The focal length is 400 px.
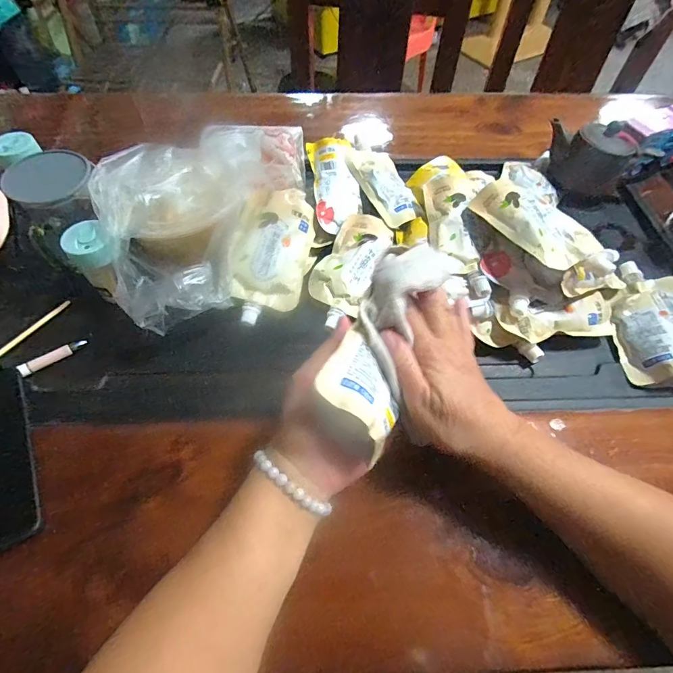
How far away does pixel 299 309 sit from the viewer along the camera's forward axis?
43.7 cm

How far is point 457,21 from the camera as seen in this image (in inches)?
35.48

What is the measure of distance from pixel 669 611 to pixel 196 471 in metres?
0.339

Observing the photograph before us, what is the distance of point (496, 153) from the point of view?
2.055 ft

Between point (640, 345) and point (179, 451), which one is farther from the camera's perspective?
point (640, 345)

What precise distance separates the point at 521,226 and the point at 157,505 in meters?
0.416

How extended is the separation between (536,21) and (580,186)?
926 mm

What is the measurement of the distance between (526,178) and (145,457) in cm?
56.5

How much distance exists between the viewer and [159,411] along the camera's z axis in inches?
14.50

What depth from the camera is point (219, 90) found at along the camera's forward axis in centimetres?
134.4

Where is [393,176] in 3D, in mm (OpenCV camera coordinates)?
(73, -204, 508)

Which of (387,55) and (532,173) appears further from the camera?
(387,55)

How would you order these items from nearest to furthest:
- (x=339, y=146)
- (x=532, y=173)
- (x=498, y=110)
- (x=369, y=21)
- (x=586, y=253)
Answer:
1. (x=586, y=253)
2. (x=339, y=146)
3. (x=532, y=173)
4. (x=498, y=110)
5. (x=369, y=21)

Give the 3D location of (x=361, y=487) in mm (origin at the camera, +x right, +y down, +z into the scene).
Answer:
(21, 126, 333)

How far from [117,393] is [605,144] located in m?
0.648

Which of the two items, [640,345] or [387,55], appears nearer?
[640,345]

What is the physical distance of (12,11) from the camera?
1373 millimetres

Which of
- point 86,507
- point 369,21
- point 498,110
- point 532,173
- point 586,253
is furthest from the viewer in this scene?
point 369,21

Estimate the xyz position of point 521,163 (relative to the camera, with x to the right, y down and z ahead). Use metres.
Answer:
(0.263, -0.246, 0.566)

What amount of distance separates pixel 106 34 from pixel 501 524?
7.698 feet

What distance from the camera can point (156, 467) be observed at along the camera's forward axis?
1.080 ft

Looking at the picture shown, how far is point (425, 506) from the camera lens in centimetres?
32.4

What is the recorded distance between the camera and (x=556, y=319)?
16.10 inches
